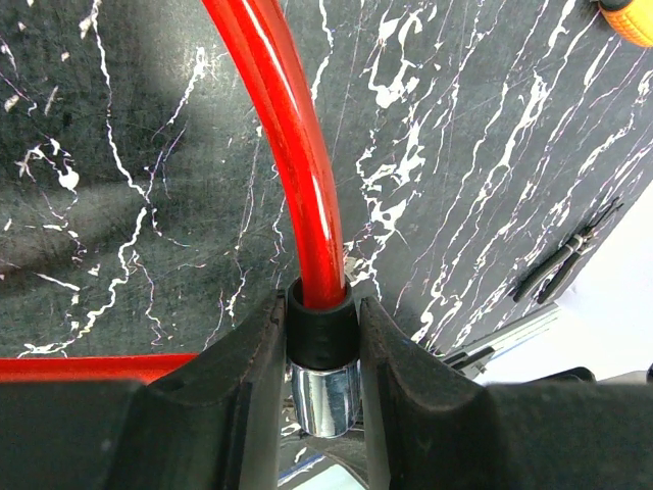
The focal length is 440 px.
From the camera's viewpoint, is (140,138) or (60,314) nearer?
(140,138)

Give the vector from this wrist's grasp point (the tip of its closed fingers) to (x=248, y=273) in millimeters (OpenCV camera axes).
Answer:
(-38, -5, 75)

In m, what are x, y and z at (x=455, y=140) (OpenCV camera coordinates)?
(0.075, -0.060, 0.254)

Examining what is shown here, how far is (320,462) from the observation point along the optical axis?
50.5 centimetres

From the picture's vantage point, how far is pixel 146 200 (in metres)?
0.164

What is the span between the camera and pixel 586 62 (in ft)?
0.926

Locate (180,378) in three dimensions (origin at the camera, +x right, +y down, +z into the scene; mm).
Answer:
(-26, 23, 77)

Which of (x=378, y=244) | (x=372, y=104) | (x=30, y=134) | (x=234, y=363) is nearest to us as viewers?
(x=234, y=363)

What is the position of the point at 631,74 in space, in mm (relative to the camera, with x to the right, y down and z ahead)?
(232, -130, 331)

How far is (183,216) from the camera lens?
7.02 inches

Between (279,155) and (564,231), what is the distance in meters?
0.472

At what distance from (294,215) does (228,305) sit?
0.131 metres

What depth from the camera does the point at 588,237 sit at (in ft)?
1.721

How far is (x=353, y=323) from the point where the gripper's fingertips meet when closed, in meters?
0.022

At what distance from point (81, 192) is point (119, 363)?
0.197 feet

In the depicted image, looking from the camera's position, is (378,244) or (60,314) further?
(378,244)

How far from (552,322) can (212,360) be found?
2.550ft

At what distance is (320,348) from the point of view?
12.8 centimetres

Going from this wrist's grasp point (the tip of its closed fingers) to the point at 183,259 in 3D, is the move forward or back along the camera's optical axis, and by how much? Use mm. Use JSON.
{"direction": "forward", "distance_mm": 44}

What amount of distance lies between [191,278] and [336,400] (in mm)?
95

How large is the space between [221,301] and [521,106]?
0.214 meters

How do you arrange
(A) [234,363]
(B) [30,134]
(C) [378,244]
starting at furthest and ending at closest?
(C) [378,244], (B) [30,134], (A) [234,363]

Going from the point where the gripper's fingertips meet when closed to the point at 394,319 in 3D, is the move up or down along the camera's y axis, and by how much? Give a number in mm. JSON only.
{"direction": "down", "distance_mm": 42}

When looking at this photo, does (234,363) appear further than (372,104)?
No

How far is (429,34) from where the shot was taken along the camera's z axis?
19.2 cm

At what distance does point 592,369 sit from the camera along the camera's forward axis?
712mm

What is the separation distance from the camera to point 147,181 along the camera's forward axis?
0.524ft
